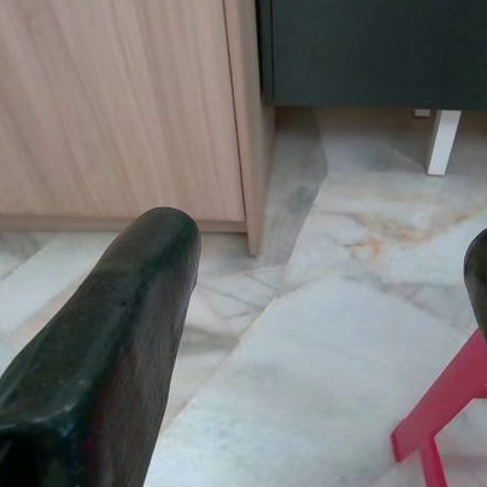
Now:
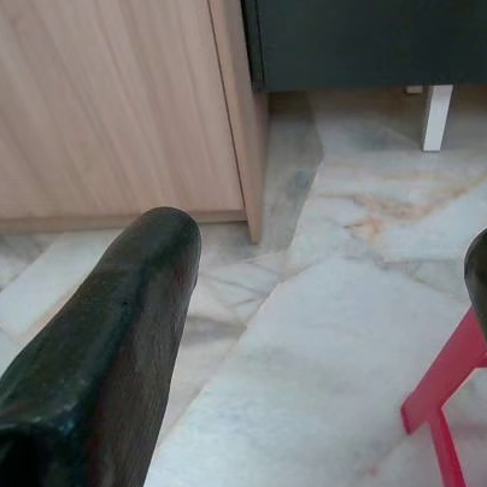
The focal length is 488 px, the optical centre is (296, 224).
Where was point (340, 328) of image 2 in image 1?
[334, 348]
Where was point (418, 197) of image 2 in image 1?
[421, 220]
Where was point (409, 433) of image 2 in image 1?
[398, 461]
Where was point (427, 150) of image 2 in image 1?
[431, 173]
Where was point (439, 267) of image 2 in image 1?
[438, 292]
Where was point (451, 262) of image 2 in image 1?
[450, 287]
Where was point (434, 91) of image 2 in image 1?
[442, 115]
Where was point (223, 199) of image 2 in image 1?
[224, 209]
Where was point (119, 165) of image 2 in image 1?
[123, 168]
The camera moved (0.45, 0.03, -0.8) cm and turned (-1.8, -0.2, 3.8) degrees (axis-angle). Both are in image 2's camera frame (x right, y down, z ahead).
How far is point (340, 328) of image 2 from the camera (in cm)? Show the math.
In image 1: (334, 348)
Lens distortion: small
With the camera's turn undone = (334, 348) rotated by (1.8, 0.2, -3.8) degrees = (343, 329)
Shift in x = 343 - 340 = 3 px, too small to triangulate
Estimated depth ~ 77.8 cm
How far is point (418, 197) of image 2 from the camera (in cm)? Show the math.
In image 1: (421, 220)
Lens distortion: small
With the camera's turn undone = (421, 220) rotated by (1.8, 0.2, -3.8) degrees = (422, 196)
Shift in x = 422 - 418 = 4 px, too small to triangulate
Estimated depth ~ 98.2 cm
